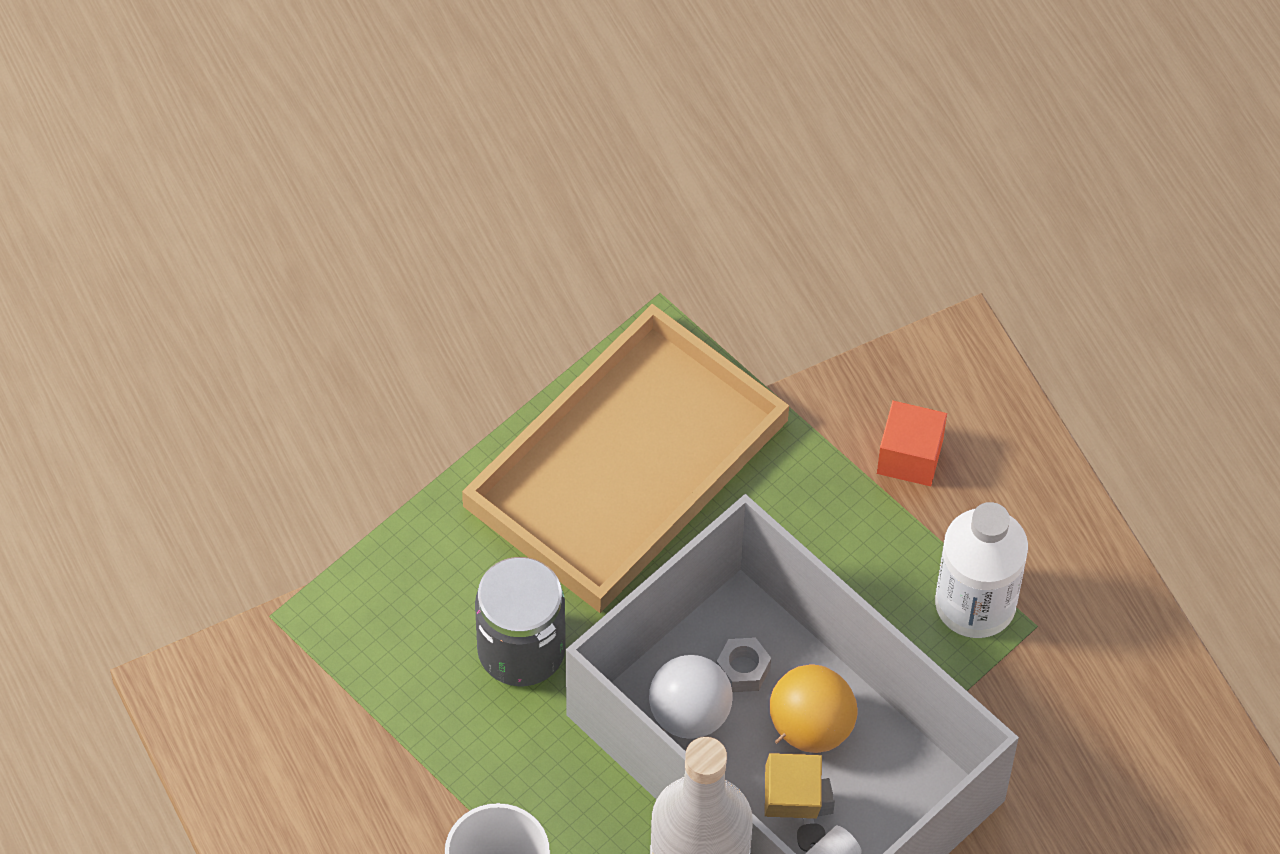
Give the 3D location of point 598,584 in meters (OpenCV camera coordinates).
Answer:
(-0.034, 0.130, 3.383)

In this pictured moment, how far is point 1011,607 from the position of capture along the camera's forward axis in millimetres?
3344

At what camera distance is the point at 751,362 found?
4564mm

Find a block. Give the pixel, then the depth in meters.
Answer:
[793, 785], 3.217 meters

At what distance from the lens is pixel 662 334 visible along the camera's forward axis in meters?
3.498

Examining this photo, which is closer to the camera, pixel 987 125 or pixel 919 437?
pixel 919 437

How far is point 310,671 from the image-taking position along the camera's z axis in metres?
3.345

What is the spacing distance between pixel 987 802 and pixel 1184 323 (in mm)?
1442

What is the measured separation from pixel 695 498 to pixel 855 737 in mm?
244

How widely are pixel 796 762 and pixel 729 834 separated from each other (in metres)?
0.185

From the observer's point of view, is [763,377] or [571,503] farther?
[763,377]

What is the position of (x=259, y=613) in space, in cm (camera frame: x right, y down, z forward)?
(-31.3, 15.3, 337.1)

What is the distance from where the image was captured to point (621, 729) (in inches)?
127.78

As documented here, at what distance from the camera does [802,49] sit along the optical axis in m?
4.772

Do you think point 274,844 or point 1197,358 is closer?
point 274,844

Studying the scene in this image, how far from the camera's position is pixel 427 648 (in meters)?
3.355

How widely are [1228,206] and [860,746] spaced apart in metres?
1.533

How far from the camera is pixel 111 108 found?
4.720 metres
